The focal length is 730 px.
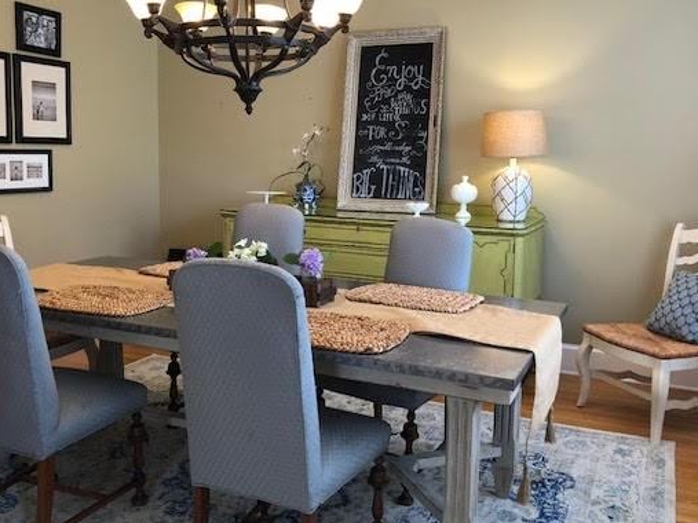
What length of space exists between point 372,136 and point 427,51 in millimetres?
601

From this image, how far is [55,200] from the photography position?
14.5ft

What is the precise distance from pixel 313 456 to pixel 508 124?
8.00ft

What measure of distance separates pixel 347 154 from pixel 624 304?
1841mm

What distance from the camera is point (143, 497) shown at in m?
2.67

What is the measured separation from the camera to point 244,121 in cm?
492

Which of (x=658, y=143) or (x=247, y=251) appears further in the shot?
(x=658, y=143)

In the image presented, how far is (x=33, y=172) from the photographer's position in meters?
4.24

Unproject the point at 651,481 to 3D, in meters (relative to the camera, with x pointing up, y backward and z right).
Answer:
(-0.86, -2.88, 1.19)

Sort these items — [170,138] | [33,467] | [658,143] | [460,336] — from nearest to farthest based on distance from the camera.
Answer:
[460,336]
[33,467]
[658,143]
[170,138]

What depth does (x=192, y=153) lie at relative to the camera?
5.13 metres

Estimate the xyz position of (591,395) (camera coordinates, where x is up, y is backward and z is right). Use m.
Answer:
(-0.71, -3.87, 1.28)

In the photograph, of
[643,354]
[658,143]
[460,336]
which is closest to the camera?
[460,336]

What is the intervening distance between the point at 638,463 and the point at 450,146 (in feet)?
6.85

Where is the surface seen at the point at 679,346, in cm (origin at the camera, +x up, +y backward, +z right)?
(-39, -335, 151)

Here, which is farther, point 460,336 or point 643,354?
point 643,354

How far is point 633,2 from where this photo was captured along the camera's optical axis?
12.7 feet

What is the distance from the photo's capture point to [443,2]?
4276 millimetres

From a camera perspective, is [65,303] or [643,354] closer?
[65,303]

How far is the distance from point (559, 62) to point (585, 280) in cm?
123

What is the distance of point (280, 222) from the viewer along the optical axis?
3.42 metres

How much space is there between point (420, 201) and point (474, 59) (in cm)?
89

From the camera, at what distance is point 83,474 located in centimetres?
290
